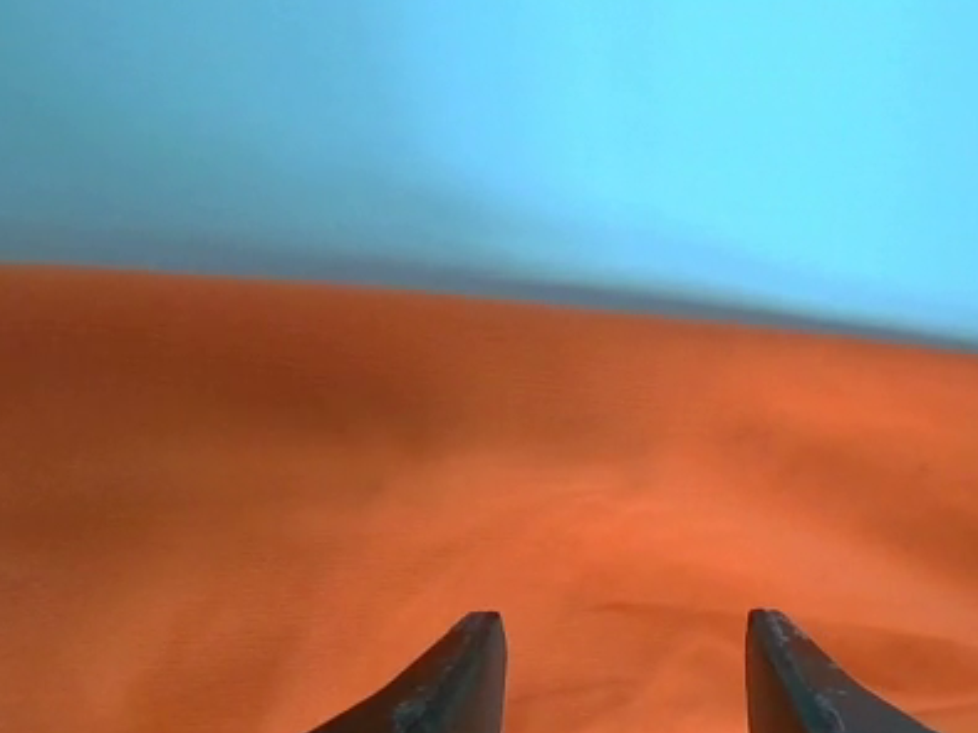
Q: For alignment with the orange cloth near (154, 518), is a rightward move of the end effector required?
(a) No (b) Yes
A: (a) No
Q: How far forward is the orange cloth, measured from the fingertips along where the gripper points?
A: 12 mm.
